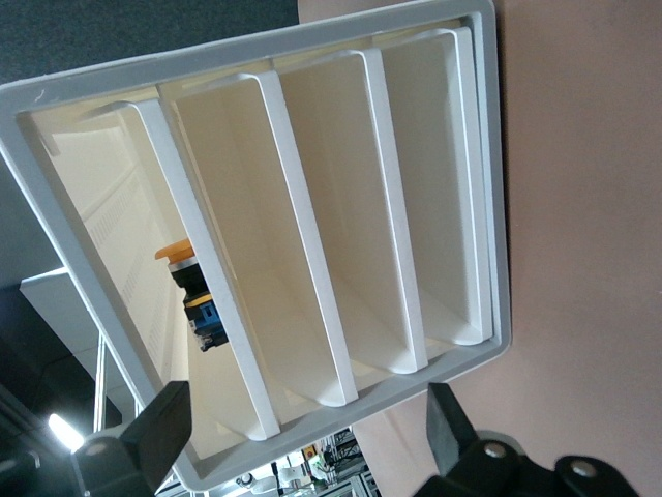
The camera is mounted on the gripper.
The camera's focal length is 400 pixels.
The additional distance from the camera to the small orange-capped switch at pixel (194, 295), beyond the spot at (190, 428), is 4.9 inches.
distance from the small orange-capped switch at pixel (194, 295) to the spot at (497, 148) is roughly 9.4 inches
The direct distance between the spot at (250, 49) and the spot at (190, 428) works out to 7.3 inches.
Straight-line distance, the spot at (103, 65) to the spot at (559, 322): 12.9 inches.
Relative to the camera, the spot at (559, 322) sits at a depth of 11.5 inches.
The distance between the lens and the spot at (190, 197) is 9.0 inches.
